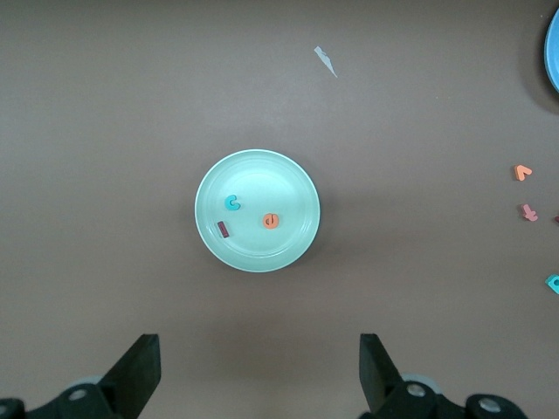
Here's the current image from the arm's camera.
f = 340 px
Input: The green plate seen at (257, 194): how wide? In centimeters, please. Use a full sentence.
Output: The breadth of the green plate seen at (257, 194) is about 19.7 cm.
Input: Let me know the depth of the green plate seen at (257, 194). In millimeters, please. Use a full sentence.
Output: The distance between the lens and the green plate seen at (257, 194) is 548 mm.
